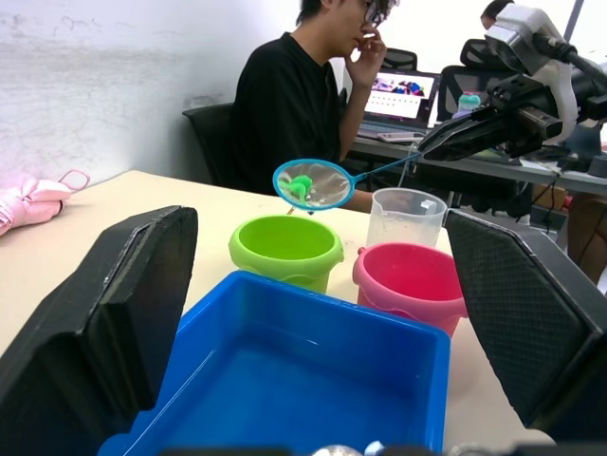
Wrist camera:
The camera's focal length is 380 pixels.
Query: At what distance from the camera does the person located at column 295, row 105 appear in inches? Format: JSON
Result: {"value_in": 34.1}
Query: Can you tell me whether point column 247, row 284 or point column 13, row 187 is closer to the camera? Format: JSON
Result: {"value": "point column 247, row 284"}
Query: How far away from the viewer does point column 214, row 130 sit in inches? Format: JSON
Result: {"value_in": 36.1}
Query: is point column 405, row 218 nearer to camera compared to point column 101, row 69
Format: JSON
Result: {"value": true}
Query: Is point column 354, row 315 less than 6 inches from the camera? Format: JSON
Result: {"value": false}
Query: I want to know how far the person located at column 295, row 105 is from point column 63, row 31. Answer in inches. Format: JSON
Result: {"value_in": 18.3}
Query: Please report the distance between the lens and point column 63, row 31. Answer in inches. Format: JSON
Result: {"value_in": 24.5}
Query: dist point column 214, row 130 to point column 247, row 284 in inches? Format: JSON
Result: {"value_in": 26.7}
